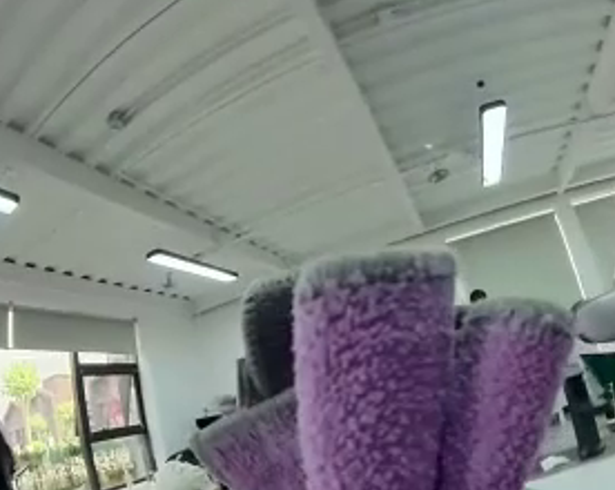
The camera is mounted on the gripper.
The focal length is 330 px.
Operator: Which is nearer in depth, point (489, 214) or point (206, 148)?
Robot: It looks like point (206, 148) is nearer.
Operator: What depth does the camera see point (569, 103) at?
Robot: Its depth is about 2.42 metres.
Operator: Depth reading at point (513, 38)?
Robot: 1.92 metres from the camera.
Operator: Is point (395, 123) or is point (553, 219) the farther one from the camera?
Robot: Point (553, 219) is deeper.
